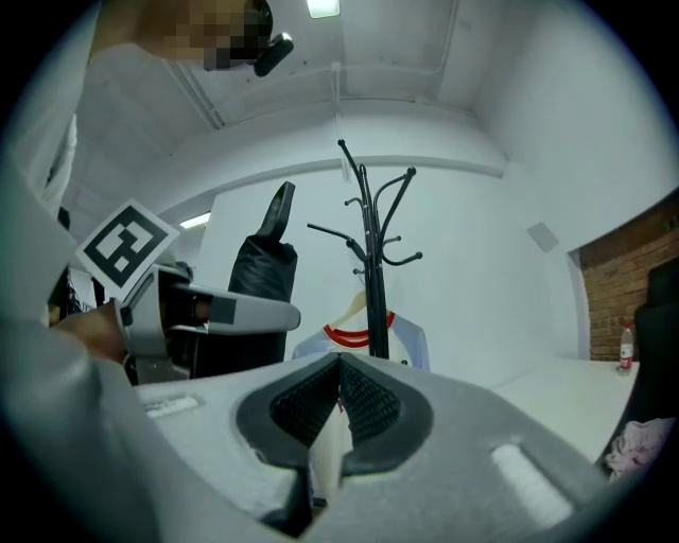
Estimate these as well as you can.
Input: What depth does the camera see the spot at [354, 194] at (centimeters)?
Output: 92.0cm
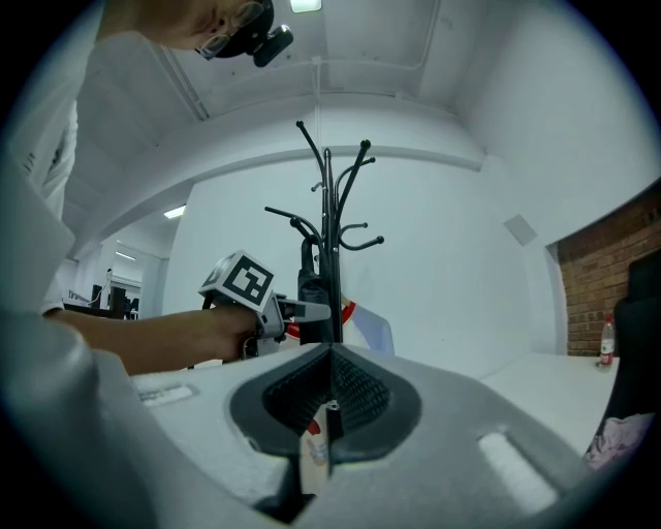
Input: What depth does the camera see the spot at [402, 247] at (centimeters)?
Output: 74.4cm
